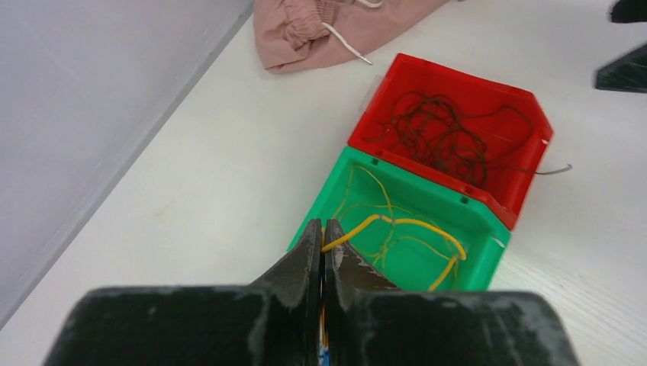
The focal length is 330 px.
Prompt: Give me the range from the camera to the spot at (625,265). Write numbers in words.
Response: thirty-two centimetres

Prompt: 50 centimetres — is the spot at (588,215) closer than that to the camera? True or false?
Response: true

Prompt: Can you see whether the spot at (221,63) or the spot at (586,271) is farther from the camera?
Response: the spot at (221,63)

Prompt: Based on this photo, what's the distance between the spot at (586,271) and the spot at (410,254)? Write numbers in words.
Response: seventeen centimetres

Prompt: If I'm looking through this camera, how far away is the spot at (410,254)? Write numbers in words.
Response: thirty-six centimetres

